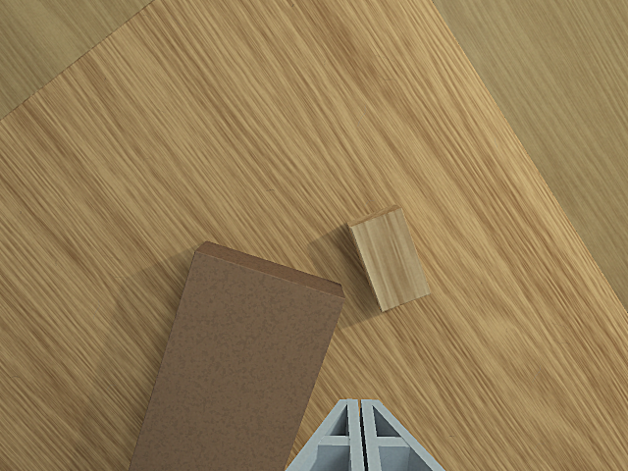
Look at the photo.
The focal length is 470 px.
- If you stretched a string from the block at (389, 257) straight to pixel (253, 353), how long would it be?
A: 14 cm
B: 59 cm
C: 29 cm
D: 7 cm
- A
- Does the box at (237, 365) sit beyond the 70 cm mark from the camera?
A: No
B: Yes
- A
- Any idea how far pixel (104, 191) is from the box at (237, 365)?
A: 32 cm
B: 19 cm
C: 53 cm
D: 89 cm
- B
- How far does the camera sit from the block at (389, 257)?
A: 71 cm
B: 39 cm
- B
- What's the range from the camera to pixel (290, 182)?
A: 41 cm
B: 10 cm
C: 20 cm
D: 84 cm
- A
